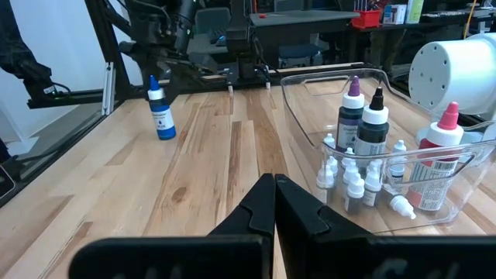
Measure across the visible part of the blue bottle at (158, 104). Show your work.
True size ≈ 12.0 cm
Edge pixels: (150, 75), (168, 138)
Apparent size = √((168 − 150)² + (138 − 75)²) = 66 px
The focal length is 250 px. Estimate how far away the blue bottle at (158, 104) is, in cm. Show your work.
Distance = focal length × true size / apparent size = 250 × 12.0 / 66 = 45.5 cm
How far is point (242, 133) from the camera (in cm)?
48.3
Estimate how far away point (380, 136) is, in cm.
29.2
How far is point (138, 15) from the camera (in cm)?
39.3
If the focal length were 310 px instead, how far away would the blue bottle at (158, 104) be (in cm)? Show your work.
Distance = focal length × true size / apparent size = 310 × 12.0 / 66 = 56.4 cm
